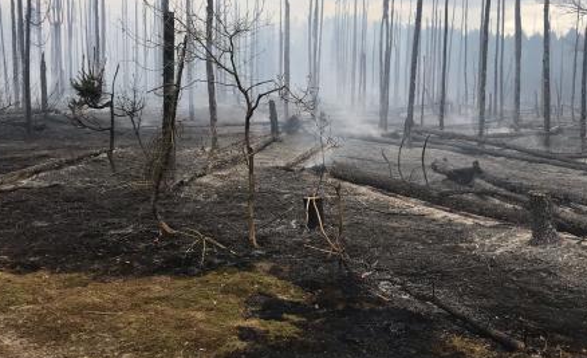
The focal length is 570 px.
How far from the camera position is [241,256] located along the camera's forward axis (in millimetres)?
7292

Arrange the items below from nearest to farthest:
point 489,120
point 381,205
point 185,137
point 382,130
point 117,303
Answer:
point 117,303
point 381,205
point 185,137
point 382,130
point 489,120

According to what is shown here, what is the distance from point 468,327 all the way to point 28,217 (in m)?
6.74

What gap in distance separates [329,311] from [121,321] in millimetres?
1908

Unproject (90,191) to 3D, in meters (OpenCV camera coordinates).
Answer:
(-3.82, 0.23, 11.04)

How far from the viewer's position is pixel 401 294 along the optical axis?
6.06 meters

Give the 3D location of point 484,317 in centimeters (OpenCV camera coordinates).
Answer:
(183, 132, 539)

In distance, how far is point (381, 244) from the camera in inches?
312

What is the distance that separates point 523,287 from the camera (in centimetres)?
628

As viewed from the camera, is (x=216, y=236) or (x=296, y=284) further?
(x=216, y=236)

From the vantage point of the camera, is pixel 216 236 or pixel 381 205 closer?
pixel 216 236

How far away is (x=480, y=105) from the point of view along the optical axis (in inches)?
916

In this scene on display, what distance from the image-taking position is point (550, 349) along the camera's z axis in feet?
15.5

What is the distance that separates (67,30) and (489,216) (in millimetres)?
55683

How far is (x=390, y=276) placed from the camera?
660 centimetres

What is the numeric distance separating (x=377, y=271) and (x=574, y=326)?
2.28 meters

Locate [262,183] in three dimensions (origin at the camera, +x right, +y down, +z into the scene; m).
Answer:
(-0.67, 0.09, 12.44)

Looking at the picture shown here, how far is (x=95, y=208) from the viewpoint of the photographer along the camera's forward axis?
966 cm

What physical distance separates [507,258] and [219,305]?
3921 millimetres

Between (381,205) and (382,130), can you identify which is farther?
(382,130)

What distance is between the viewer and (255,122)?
3290cm

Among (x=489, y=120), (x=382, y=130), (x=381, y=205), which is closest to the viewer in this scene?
(x=381, y=205)

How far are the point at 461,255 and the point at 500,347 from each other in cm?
281
